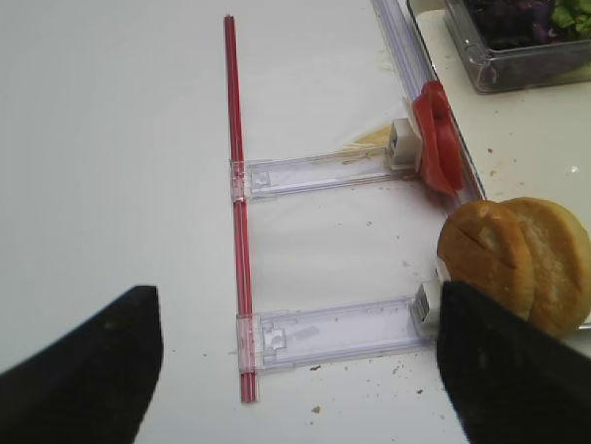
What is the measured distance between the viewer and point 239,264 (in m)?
0.367

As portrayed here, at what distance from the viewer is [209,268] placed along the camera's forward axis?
1.205 ft

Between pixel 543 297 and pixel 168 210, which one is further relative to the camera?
pixel 168 210

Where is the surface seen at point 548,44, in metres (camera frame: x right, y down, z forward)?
(0.224, -0.158, 0.427)

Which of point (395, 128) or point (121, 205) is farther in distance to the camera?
point (121, 205)

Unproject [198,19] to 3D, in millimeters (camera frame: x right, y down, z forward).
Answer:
(-106, -221, 525)

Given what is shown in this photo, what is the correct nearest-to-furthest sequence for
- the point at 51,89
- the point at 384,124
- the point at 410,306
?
the point at 410,306
the point at 384,124
the point at 51,89

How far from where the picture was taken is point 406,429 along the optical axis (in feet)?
0.992

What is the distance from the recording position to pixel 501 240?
269 mm

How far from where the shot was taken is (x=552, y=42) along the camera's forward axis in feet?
1.403

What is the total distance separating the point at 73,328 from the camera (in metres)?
0.351

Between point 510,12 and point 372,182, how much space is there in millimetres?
209

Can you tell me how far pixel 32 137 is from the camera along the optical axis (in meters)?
0.450

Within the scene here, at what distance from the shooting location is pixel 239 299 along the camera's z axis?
353 millimetres

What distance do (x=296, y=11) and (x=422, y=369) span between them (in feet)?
1.280

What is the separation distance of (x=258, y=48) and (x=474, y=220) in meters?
0.306

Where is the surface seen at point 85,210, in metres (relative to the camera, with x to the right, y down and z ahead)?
(-0.174, -0.010, 0.403)

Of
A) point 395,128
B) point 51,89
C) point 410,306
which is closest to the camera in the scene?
point 410,306

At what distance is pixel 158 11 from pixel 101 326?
1.718ft

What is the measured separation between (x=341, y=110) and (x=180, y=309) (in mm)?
225

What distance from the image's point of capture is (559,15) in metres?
0.424

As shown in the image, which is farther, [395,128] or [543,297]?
[395,128]

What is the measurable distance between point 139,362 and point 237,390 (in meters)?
0.228
